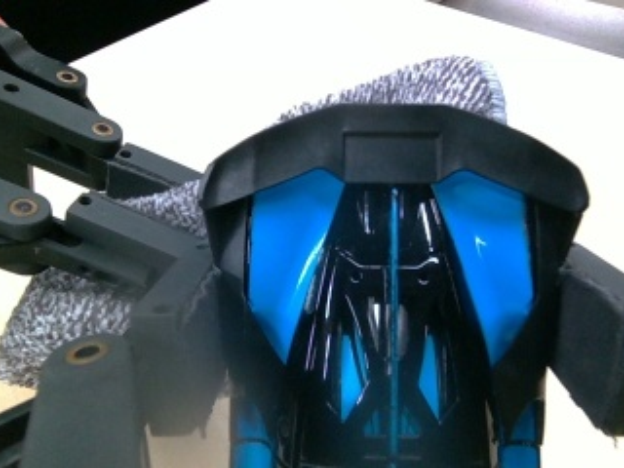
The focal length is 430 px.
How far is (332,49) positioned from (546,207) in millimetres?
372

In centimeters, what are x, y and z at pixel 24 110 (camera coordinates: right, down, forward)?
(-7.2, -3.1, 11.1)

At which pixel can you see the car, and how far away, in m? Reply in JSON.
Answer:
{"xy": [392, 283], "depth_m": 0.078}

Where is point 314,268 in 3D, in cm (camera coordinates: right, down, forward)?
(0.1, 0.6, 7.8)

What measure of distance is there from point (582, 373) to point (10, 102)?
14.2cm

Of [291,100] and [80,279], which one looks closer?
[80,279]

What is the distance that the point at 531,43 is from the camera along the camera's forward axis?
367mm

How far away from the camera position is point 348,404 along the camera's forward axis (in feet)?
0.268

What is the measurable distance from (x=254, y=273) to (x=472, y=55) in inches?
14.39

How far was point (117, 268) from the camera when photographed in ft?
0.329

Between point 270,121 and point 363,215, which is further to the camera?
point 270,121

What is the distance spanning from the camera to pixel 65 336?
0.105 meters

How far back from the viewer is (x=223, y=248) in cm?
7.9

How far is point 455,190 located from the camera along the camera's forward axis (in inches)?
2.94

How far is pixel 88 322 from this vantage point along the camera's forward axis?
10.4 centimetres

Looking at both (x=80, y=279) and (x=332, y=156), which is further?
(x=80, y=279)

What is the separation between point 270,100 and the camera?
1.185 feet

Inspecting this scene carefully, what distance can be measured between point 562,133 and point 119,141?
293 mm
